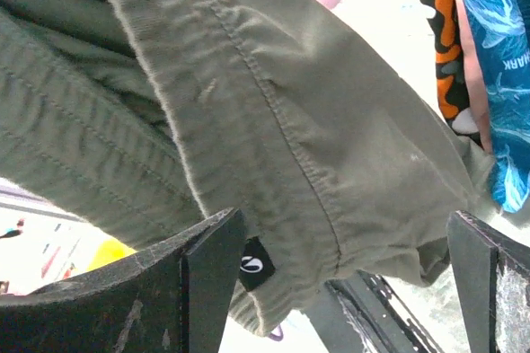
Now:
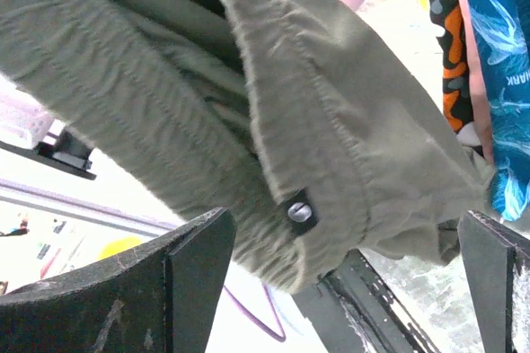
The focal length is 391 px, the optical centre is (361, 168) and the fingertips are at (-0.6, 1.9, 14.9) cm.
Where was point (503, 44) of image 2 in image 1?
[498, 25]
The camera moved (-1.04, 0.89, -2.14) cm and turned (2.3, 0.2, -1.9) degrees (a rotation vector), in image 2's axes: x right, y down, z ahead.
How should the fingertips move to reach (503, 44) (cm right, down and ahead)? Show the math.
Match in image 1: (498, 25)
Lens distortion: small
Corrected for the turn = (498, 25) rotated by (-2.3, -0.2, 1.9) degrees = (499, 47)
Shift in x = 499 - 503 = -4 px, too small to triangulate
Depth ~ 28.4 cm
Right of the camera = (x - centre x) * depth / focal length = (503 - 361) * 28.4 / 391 = 10.3 cm
Down from the camera = (y - centre y) * depth / focal length = (44 - 168) * 28.4 / 391 = -9.0 cm
Offset = (right, down, depth) - fingertips = (10.3, -9.0, 28.4) - (-0.6, 1.9, 14.9) = (10.9, -10.9, 13.5) cm
Between the fingers? no
